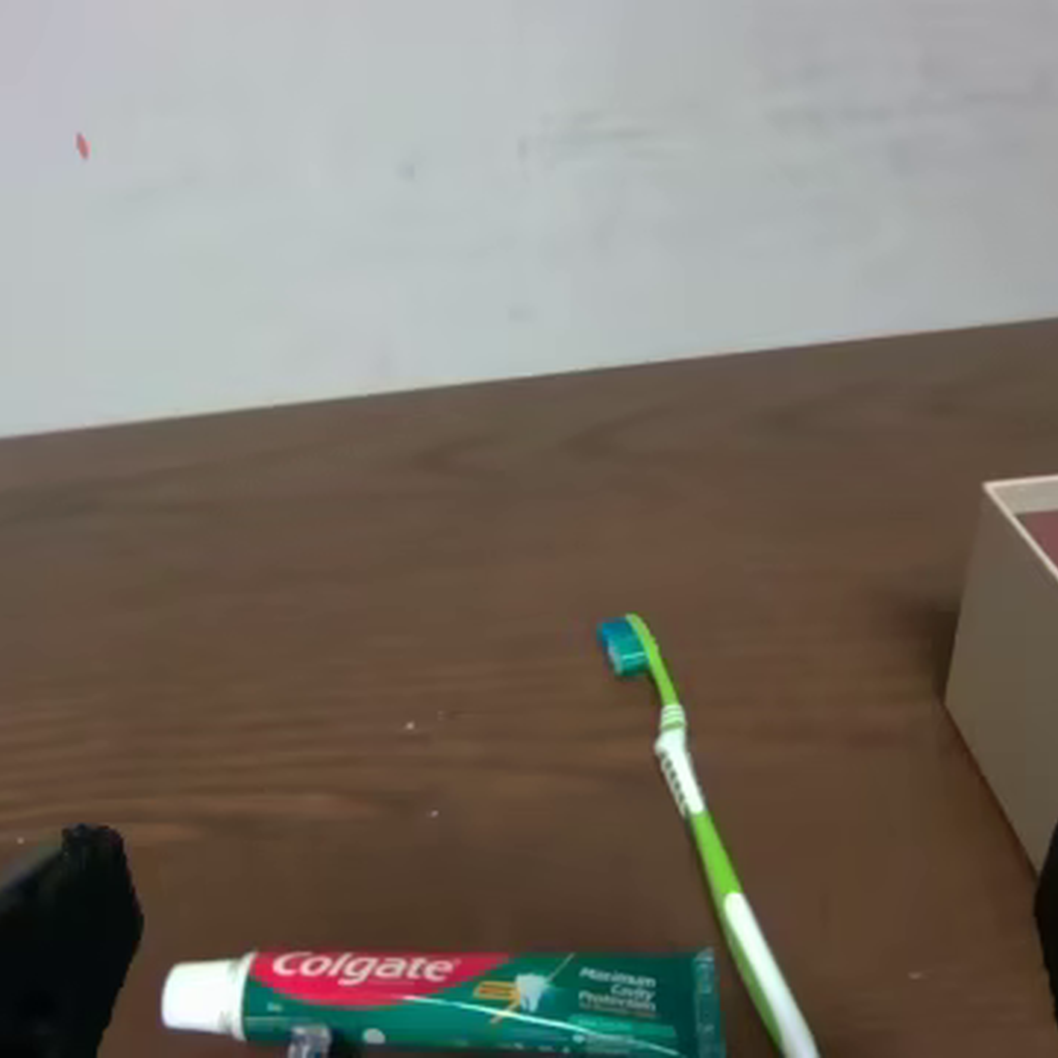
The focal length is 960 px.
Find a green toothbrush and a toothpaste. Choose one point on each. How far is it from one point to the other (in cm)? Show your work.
Green toothbrush: pixel (630, 645), depth ≈ 37.5 cm
Toothpaste: pixel (565, 1000), depth ≈ 24.3 cm
Gap in the image plane ≈ 8.0 cm
Depth gap = 37.5 - 24.3 = 13.2 cm
Straight-line distance = √(gap in the image plane² + depth gap²) = √(8.0² + 13.2²) = 15.4 cm
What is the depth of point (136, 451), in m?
0.579
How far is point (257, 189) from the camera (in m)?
0.549
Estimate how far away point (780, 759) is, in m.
0.330
